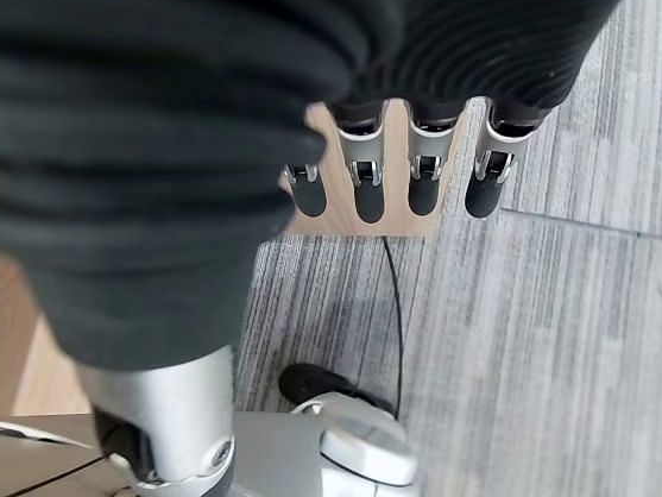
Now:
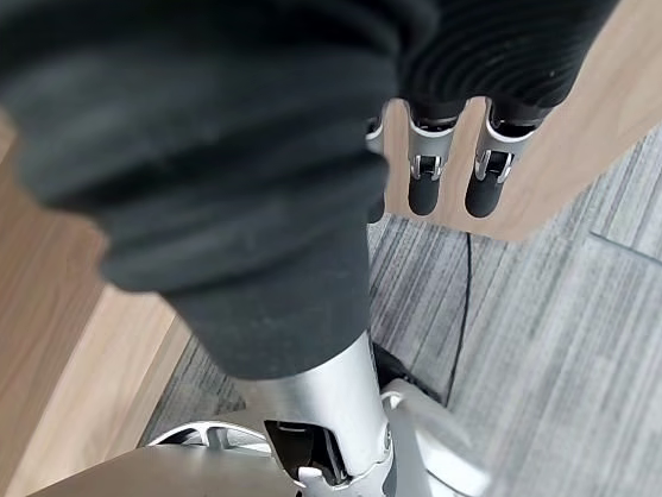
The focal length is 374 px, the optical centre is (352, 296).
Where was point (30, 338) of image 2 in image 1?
out of view
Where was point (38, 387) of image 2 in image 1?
out of view
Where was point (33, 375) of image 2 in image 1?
out of view
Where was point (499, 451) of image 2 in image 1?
[463, 444]
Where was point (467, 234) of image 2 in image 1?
[383, 238]
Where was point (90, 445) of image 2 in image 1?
out of view
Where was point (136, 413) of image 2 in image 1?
out of view
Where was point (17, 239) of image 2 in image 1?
out of view
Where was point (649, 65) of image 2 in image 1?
hidden
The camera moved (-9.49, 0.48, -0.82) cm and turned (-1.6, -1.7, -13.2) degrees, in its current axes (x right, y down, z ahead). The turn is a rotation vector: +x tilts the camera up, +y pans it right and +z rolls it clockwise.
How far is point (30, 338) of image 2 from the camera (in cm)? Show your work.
Match in image 1: out of view, so can't triangulate
Depth by eye ≈ 53.5 cm
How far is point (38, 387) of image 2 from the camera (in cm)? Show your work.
Match in image 1: out of view, so can't triangulate
Depth by eye ≈ 51.9 cm
